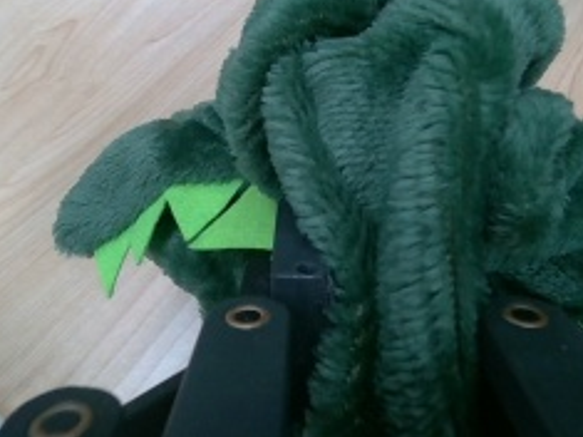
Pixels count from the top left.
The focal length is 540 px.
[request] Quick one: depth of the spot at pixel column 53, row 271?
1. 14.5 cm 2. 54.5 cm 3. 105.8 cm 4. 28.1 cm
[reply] 4.
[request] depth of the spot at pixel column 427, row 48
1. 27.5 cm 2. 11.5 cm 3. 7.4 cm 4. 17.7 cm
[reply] 3.
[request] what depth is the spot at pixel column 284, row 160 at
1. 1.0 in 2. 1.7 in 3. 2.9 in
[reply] 3.
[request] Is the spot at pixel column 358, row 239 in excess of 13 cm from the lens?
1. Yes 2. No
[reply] 2.
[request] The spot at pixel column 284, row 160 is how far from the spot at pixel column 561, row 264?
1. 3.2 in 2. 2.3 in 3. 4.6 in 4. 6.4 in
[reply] 2.
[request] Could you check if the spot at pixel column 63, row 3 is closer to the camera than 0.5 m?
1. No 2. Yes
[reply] 2.
